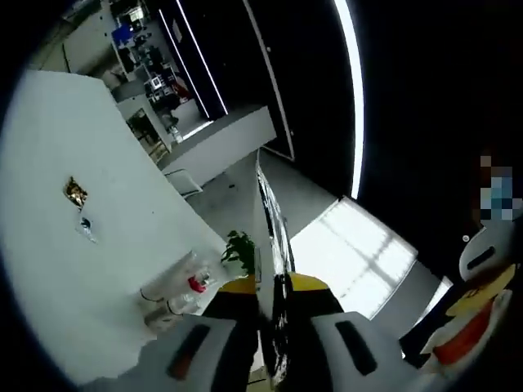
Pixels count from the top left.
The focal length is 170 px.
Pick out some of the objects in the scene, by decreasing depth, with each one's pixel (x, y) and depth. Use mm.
white counter: [205, 155], 2842 mm
white chair: [180, 179], 1236 mm
green potted plant: [238, 258], 986 mm

